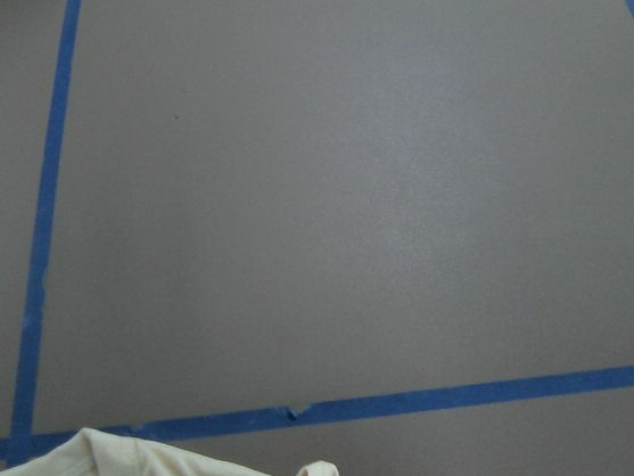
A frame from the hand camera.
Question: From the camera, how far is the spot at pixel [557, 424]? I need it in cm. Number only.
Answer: 24.9

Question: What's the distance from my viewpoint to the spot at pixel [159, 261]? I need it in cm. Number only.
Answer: 29.0

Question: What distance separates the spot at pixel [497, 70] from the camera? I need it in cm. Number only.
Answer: 34.9

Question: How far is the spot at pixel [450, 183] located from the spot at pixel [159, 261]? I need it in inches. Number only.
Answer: 6.8

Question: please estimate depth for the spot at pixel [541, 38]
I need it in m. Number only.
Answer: 0.362

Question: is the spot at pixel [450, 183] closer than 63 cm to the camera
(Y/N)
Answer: Y.

